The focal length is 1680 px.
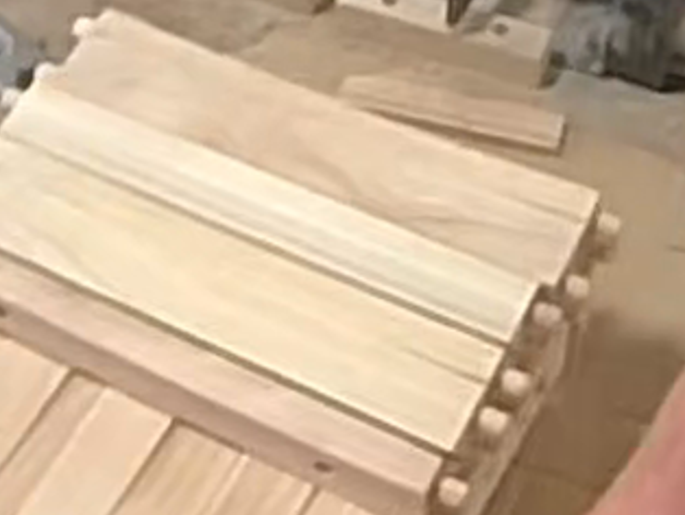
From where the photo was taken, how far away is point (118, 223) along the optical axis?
72.8 cm

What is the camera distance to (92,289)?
0.72 meters

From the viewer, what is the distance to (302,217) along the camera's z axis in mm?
724

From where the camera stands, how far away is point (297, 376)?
2.253 ft

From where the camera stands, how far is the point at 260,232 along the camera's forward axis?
721 mm

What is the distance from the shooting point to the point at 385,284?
0.70 meters

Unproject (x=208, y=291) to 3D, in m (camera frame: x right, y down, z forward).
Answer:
(-0.057, 0.014, 0.712)

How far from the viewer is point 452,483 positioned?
65.8 cm

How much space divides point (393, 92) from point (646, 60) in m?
0.14

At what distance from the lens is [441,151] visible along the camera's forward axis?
2.429 feet

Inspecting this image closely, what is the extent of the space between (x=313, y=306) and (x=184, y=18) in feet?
1.06

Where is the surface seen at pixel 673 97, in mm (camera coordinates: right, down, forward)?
(189, -92, 953)

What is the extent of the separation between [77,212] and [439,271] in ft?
0.53

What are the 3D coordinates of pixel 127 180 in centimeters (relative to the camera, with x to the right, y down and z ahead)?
(-9.4, -3.4, 73.7)

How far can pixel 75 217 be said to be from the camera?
729 millimetres
